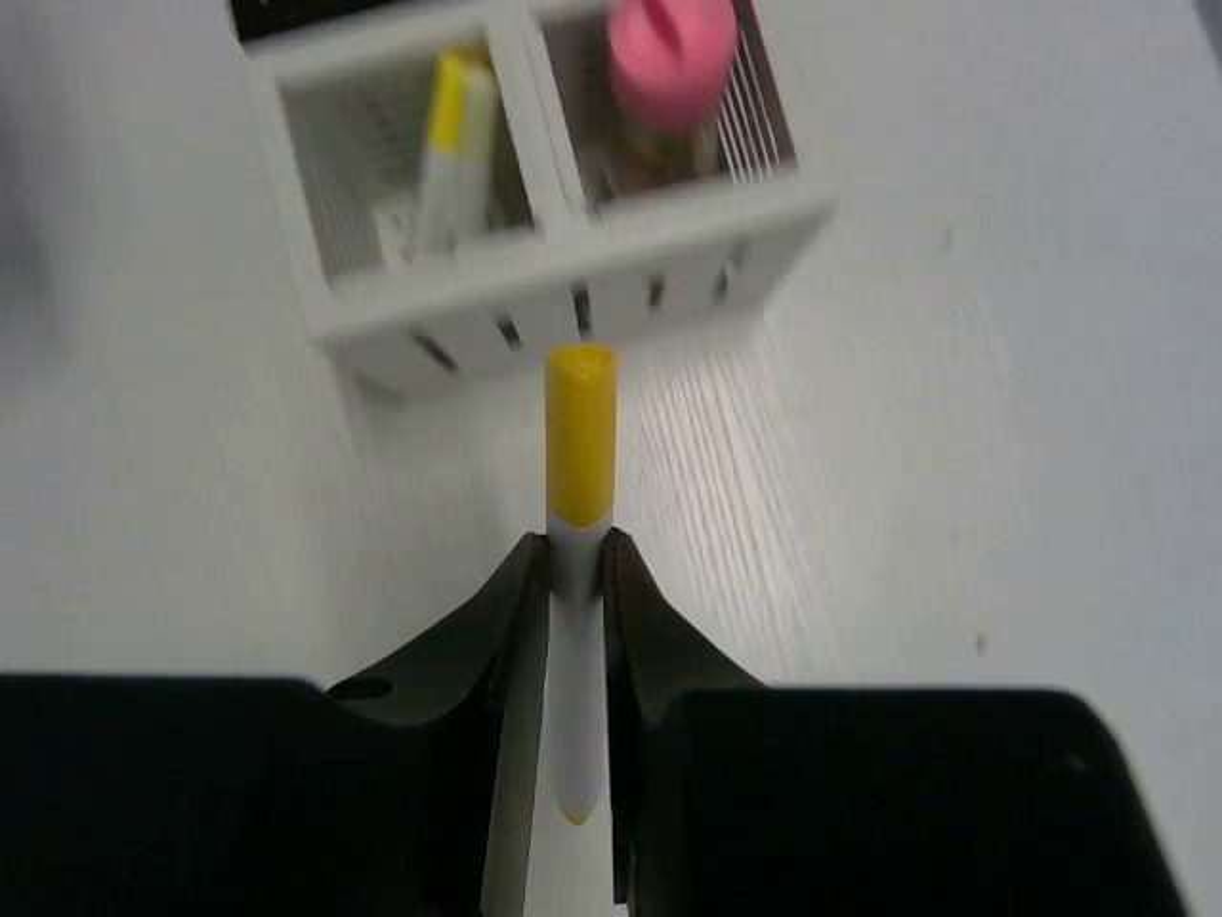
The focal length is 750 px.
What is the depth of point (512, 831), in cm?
8.8
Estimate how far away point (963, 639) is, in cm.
37.1
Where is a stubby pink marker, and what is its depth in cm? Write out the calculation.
Location: (673, 48)
Endpoints: (615, 96), (722, 96)
Size in the image = 722 − 615 = 107 px
Physical size ≈ 3.6 cm
Depth = focal length × physical size ÷ size in the image = 750 × 3.6 ÷ 107 = 25.2 cm
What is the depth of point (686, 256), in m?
0.271
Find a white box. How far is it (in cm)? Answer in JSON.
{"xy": [573, 316], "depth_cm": 30.8}
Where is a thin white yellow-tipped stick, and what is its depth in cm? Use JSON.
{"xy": [579, 449], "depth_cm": 13.1}
